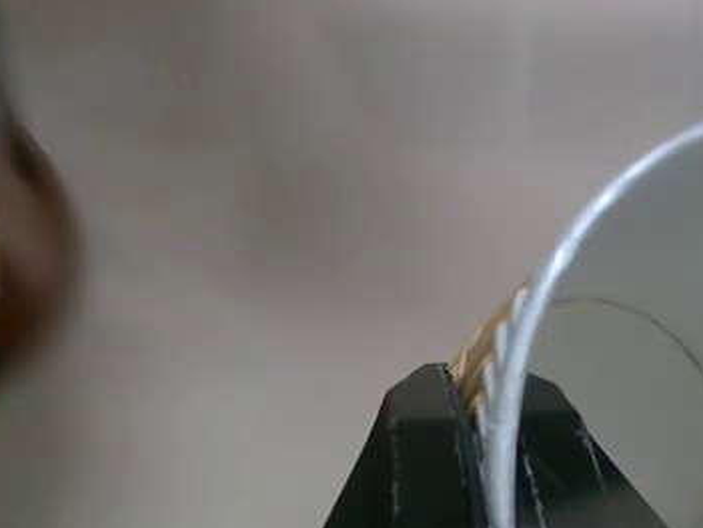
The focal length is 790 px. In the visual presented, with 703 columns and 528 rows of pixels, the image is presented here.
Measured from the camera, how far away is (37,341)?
0.801 feet

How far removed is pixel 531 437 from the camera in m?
0.066

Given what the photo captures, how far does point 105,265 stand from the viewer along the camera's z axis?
0.850ft

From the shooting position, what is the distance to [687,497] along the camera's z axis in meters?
0.133

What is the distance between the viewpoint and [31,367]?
0.792ft

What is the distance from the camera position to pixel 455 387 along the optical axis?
3.03 inches
